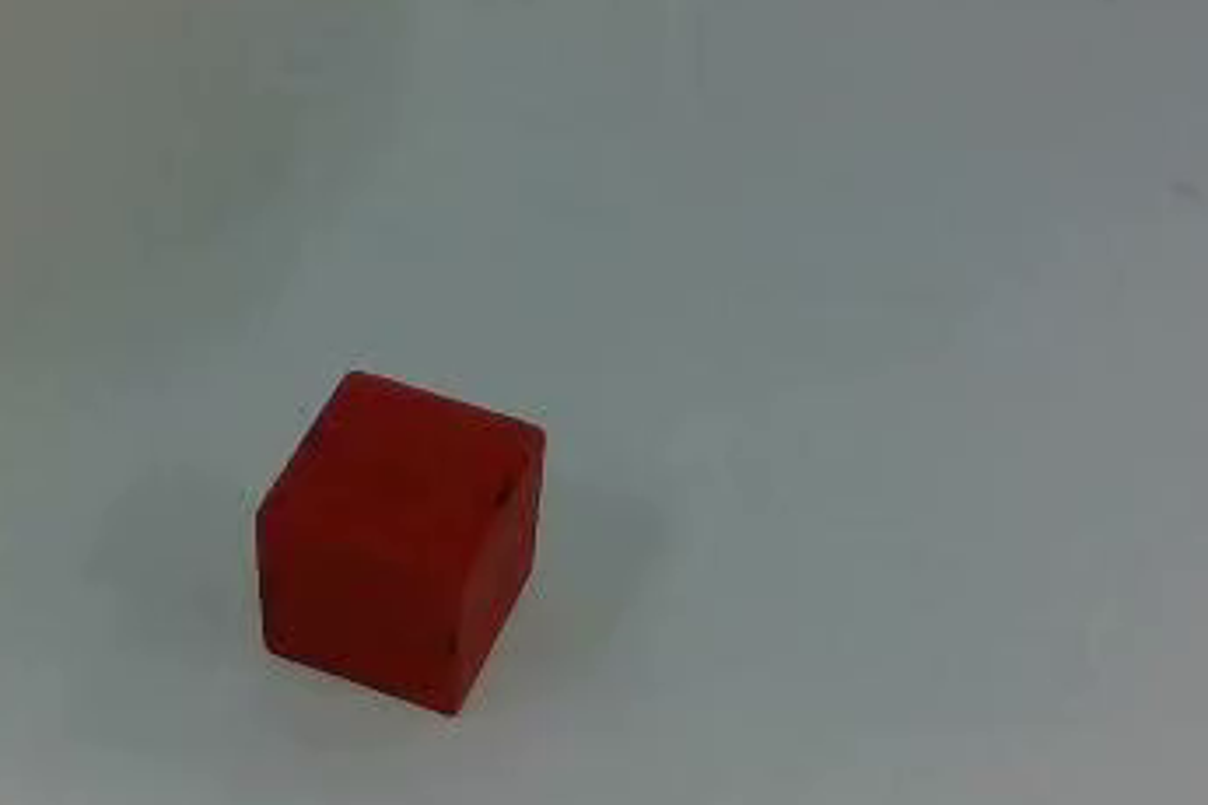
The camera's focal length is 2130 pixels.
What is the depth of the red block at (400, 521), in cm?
47.3
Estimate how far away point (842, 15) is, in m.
0.652
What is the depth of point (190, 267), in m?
0.580
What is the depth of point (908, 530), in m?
0.512
